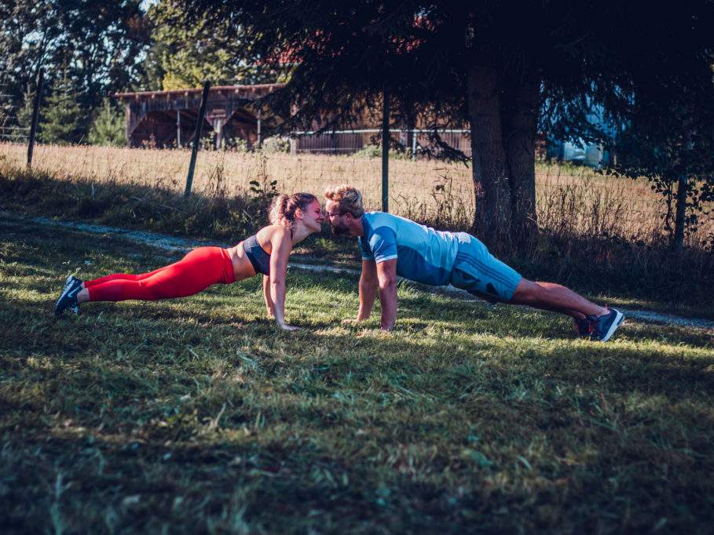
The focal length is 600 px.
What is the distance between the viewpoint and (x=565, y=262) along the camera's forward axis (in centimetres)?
799

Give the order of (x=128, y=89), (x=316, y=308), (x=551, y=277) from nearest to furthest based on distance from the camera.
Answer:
(x=316, y=308), (x=551, y=277), (x=128, y=89)

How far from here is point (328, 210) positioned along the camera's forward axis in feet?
16.5

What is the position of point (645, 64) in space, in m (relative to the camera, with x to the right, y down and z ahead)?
(3.51, -2.47, 7.44)

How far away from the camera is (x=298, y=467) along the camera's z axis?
257cm

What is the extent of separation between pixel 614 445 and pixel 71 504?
2.38 metres

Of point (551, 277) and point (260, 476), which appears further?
point (551, 277)

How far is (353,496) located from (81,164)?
13699mm

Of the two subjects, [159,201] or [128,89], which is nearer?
[159,201]

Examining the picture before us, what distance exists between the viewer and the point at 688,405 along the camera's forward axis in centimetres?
350

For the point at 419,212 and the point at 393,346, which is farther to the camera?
the point at 419,212

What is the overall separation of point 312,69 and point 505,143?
309cm

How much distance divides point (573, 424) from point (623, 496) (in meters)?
0.73

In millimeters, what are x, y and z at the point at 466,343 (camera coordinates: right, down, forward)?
(839, 590, 4656)

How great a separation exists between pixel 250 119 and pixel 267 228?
28.2 meters

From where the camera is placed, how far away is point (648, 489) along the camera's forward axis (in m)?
2.52

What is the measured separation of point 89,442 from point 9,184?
12581 millimetres

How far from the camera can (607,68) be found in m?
7.44

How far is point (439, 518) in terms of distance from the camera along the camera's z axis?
7.32 ft

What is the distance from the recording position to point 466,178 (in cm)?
1371

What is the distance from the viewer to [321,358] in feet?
13.4

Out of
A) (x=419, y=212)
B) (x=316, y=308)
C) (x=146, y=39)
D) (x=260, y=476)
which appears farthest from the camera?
(x=146, y=39)

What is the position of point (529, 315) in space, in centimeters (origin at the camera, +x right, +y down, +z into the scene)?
(171, 48, 600)
